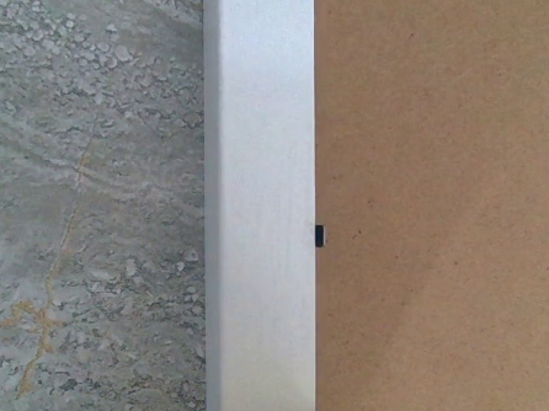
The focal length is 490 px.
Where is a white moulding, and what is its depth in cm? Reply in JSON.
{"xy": [259, 86], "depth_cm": 9.0}
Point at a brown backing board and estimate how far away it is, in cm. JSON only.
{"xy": [480, 99], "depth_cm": 12.5}
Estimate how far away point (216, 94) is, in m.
0.090
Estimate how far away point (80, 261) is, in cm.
10.6
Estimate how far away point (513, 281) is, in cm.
12.9
